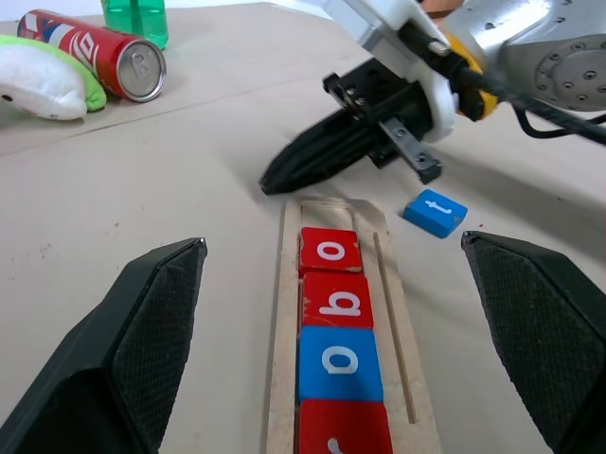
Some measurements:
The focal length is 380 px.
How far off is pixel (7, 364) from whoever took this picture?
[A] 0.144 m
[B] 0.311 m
[A] 0.144 m
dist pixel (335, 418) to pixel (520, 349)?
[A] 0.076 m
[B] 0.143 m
[A] 0.076 m
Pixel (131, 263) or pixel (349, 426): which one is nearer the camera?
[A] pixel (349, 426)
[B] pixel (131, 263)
[B] pixel (131, 263)
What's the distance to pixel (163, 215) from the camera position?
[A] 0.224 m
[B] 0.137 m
[A] 0.224 m
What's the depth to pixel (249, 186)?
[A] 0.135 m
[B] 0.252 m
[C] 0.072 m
[B] 0.252 m
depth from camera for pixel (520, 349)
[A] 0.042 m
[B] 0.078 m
[B] 0.078 m
